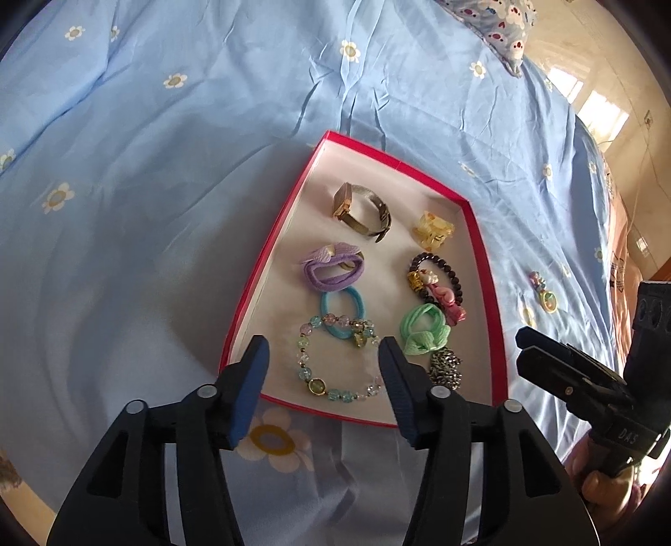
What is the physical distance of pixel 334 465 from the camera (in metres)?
0.123

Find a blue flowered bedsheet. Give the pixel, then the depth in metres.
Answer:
(168,169), 0.217 metres

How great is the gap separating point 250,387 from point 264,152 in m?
0.234

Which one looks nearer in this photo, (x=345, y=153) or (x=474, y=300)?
(x=474, y=300)

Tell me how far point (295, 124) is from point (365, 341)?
1.100 ft

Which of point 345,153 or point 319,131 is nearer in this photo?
point 345,153

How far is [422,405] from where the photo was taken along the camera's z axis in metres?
0.069

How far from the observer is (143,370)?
0.365ft

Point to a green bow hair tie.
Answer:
[423,330]

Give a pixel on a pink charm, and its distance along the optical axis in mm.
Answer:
(446, 300), 202 mm

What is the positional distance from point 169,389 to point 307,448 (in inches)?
3.32

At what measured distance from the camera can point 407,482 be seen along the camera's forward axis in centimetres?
12.3

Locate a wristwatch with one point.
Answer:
(362, 213)

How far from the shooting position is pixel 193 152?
239 millimetres

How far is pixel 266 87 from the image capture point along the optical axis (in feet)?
1.174

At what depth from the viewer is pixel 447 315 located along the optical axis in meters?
0.201

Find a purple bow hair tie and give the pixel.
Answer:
(329, 263)

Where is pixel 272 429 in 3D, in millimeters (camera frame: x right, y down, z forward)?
(-29, 87, 127)

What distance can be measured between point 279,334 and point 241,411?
85 mm

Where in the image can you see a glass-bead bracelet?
(336, 360)

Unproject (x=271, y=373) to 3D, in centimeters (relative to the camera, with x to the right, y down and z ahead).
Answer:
(-3.1, 5.7, 14.3)

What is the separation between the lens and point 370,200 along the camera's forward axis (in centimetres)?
26.2

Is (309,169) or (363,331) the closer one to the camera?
(363,331)
